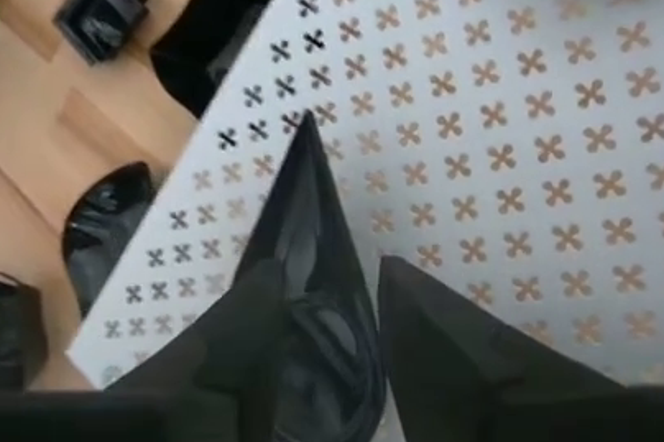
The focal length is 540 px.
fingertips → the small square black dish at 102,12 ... 0.316 m
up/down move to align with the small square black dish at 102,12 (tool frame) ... up: 0.041 m
